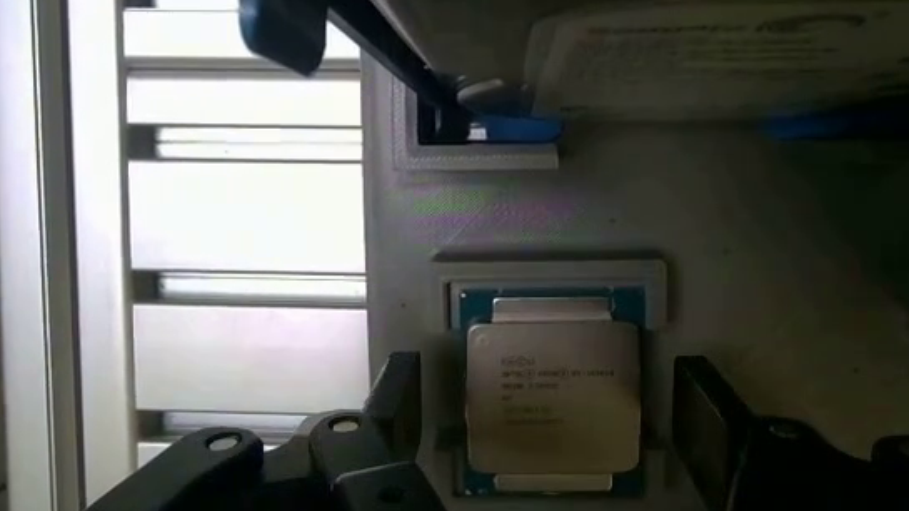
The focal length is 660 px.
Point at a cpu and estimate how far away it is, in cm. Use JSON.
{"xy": [552, 391], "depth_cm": 15.9}
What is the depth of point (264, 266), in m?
0.179
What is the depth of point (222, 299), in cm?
18.2
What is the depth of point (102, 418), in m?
0.183
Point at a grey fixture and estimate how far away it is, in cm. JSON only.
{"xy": [652, 291], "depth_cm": 15.9}
